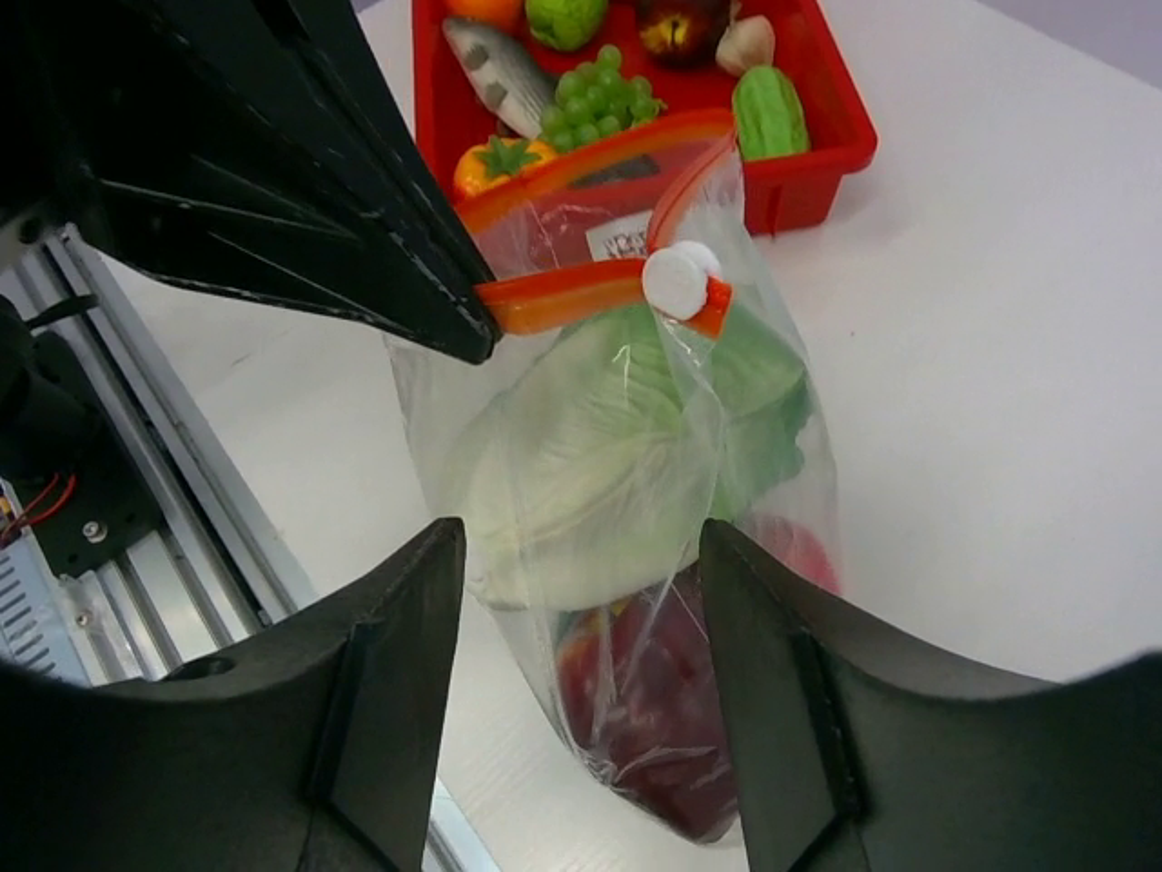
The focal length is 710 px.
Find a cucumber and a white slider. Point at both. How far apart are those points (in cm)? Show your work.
Cucumber: pixel (768, 109), depth ≈ 49.6 cm
White slider: pixel (676, 273), depth ≈ 15.3 cm
Offset across the image ≈ 22.5 cm
Depth offset = 49.6 - 15.3 = 34.3 cm
Straight-line distance = √(offset across the image² + depth offset²) = √(22.5² + 34.3²) = 41.0 cm
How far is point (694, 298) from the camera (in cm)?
15.3
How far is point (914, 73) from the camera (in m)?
0.570
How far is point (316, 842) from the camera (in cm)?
7.2
